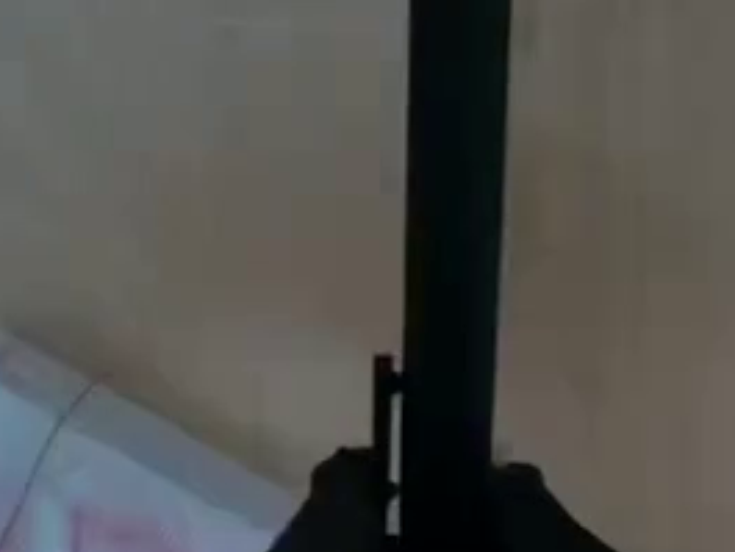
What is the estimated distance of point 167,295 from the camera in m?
0.137

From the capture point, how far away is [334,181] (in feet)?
0.438

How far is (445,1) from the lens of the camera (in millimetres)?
83

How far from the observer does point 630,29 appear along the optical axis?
0.130m

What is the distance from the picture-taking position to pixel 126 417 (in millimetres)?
139

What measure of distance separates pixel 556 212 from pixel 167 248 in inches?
2.28

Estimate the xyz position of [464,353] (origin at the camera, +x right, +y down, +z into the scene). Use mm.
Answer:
(9, 8, 87)

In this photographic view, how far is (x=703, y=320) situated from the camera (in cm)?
13.8

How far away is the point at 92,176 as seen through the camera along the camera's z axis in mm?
133

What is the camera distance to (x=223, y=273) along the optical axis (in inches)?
5.36

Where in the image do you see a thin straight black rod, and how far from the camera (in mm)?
(461, 170), 84 mm

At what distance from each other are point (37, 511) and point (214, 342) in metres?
0.038

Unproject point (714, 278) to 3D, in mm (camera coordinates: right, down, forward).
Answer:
(52, 1, 137)

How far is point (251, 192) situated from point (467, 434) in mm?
60

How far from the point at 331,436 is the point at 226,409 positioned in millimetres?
17

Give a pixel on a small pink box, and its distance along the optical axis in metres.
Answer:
[48,545], 0.135 metres
